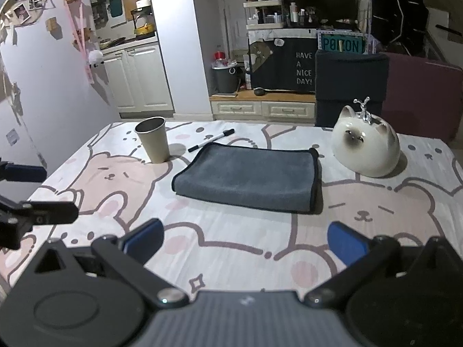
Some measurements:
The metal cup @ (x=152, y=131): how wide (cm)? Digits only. 6.6
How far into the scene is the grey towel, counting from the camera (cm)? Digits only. 53.9
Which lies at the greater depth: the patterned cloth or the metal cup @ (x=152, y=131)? metal cup
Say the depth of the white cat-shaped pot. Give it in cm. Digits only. 48.7
